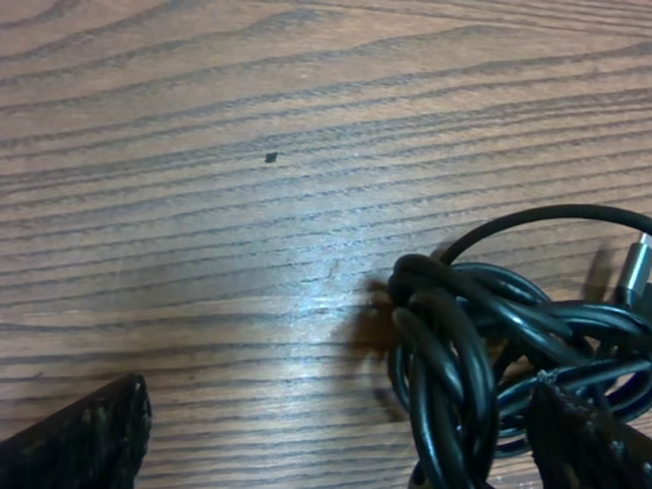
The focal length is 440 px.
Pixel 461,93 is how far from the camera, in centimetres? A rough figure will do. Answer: approx. 19 cm
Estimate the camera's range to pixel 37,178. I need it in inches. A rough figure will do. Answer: approx. 6 in
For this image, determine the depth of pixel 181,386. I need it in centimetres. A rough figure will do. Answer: approx. 15 cm
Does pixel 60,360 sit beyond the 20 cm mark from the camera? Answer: nope
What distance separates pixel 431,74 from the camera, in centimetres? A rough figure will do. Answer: approx. 19 cm
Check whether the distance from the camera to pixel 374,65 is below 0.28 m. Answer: yep
